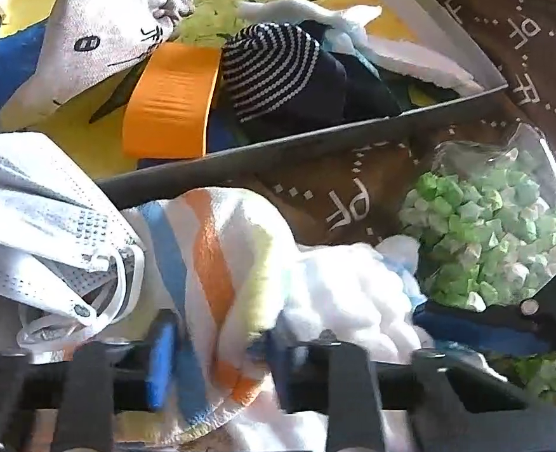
I need the actual distance from the spot at x=238, y=161 to the spot at x=475, y=337, not the on-screen one.
a. 4 inches
b. 5 inches
c. 8 inches
b
As seen in the photo, which lies farther from the camera: the spot at x=278, y=5 or the spot at x=91, y=310?
a. the spot at x=278, y=5
b. the spot at x=91, y=310
a
Measure how far the spot at x=91, y=310 and the spot at x=278, y=5 are from each other.
a. 5 inches
b. 9 inches
b
Of the spot at x=409, y=325 and the spot at x=238, y=161, which one is farther from the camera?
a. the spot at x=409, y=325
b. the spot at x=238, y=161
b
Give me the depth of the spot at x=255, y=325.
a. 17 inches
b. 10 inches
c. 5 inches
c
